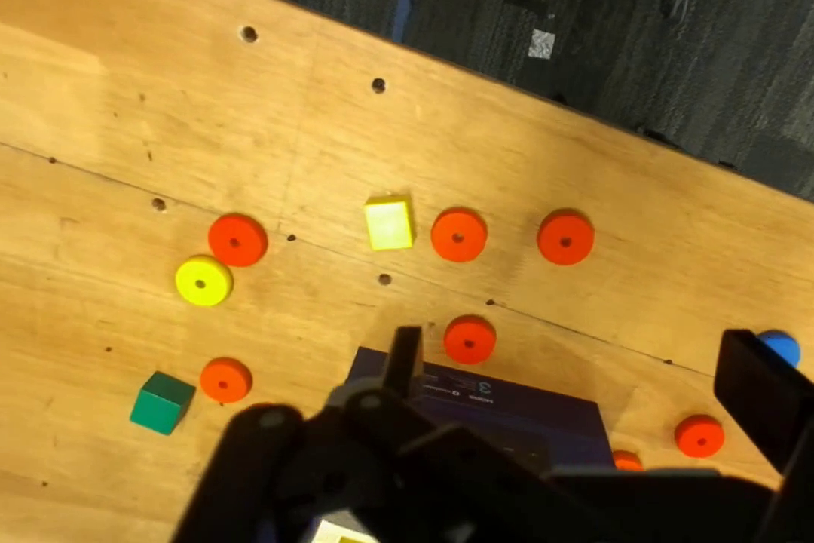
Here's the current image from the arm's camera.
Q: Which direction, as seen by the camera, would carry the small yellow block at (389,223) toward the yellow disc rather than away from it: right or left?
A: left
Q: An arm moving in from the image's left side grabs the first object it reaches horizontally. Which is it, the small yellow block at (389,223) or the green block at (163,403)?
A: the green block
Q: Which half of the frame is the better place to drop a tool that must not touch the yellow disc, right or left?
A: right
